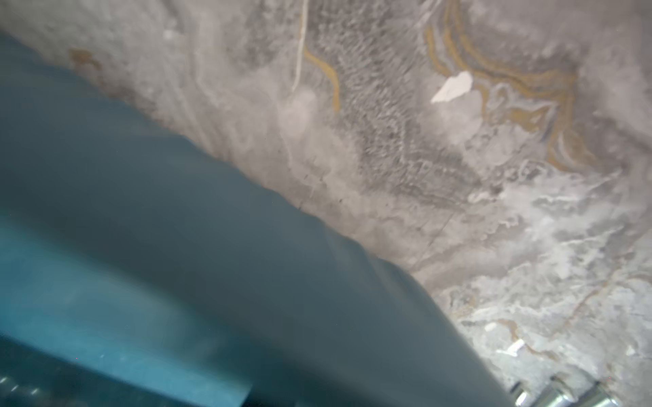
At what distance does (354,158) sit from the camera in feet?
0.26

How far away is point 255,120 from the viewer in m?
0.08

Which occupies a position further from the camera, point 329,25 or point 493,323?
point 493,323

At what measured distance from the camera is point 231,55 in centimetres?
7.0

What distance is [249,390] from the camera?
0.10m

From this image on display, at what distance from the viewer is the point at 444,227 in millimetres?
90

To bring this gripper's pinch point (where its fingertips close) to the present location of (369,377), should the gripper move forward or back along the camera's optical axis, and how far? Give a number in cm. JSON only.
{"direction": "back", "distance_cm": 2.0}

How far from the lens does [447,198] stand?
0.09 m

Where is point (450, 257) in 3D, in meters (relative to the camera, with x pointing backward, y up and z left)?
(-0.094, -0.021, -0.056)

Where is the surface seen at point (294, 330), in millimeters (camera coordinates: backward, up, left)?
(-77, -41, 7)

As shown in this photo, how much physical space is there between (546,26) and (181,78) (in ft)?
0.37

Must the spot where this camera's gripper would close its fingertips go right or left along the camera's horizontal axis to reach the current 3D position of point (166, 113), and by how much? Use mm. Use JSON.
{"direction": "left", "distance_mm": 49}

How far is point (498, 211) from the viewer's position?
88mm

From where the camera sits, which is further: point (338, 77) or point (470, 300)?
point (470, 300)

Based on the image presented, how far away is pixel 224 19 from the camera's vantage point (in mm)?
67

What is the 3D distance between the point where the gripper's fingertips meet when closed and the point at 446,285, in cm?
5.9

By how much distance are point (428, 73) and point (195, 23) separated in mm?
72

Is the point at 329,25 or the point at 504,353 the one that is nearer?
the point at 329,25

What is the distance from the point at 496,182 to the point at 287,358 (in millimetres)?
92

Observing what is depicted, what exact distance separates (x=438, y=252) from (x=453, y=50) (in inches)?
2.65

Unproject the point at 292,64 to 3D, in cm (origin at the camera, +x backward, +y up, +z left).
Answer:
(-7.1, 4.0, 0.7)

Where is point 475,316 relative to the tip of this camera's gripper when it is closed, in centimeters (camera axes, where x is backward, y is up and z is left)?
(-0.9, 0.2, -7.3)

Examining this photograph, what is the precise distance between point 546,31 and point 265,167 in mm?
96

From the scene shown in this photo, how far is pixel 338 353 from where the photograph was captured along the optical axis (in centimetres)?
7.1

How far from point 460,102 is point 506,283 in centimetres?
7.6
